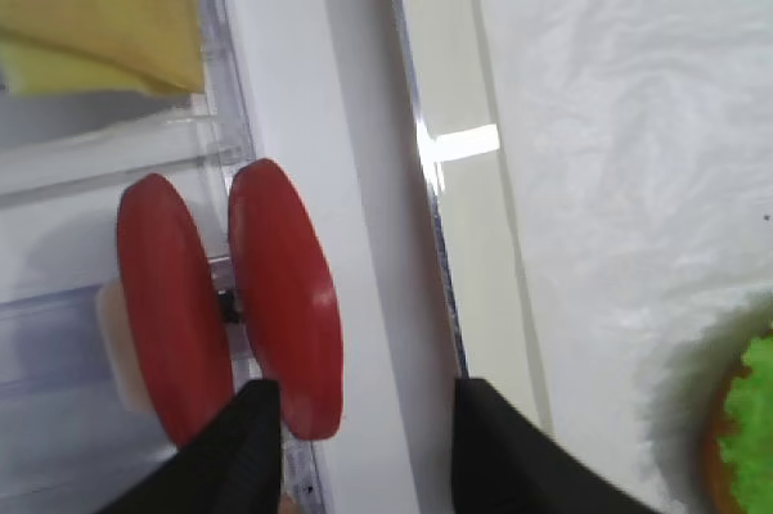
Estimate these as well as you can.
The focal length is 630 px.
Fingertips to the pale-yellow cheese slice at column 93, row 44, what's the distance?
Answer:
approximately 12.1 centimetres
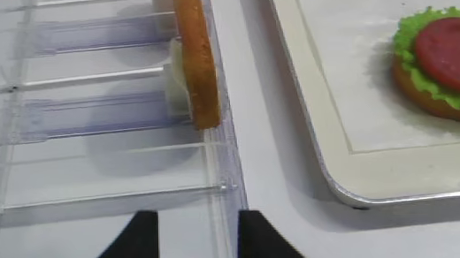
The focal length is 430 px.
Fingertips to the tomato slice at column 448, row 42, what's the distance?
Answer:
approximately 31.7 centimetres
